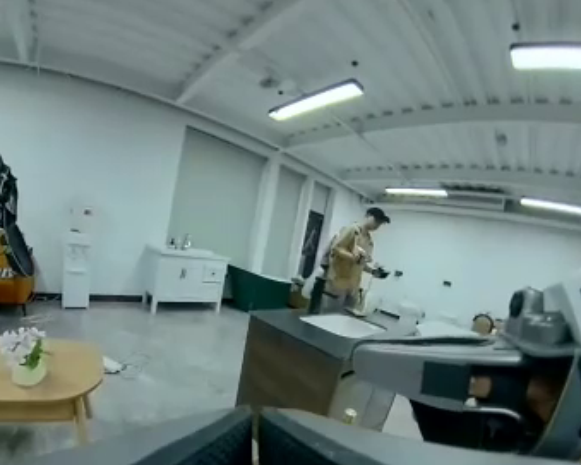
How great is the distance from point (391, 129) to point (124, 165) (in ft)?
10.53

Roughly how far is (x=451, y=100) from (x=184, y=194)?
3.33 m

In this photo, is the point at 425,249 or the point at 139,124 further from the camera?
the point at 425,249

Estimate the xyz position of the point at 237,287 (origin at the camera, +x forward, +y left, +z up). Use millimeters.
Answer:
(3658, 768, -790)

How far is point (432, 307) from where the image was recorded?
5.06 m

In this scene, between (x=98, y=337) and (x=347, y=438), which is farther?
(x=98, y=337)

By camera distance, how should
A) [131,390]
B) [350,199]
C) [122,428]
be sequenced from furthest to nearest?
[350,199] → [131,390] → [122,428]

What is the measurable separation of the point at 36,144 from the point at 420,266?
663.0 cm

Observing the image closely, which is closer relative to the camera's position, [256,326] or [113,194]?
[256,326]

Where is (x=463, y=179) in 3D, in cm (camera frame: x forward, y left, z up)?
(392.7, -276.0, 92.6)

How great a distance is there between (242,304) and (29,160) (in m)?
3.27

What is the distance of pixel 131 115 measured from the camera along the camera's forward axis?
109.53 inches

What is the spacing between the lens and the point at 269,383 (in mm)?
906

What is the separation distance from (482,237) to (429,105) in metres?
3.33

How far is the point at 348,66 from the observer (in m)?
2.36

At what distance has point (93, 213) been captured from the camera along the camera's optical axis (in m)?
2.38

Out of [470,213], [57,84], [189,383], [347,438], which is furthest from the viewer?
[470,213]

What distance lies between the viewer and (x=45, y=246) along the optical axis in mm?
2143

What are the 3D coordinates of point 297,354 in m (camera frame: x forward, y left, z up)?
(0.843, -0.032, -0.422)

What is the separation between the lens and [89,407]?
0.88 meters

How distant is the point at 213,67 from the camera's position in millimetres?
2336

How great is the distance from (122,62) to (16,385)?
329.2 cm

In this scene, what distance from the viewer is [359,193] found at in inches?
231.17
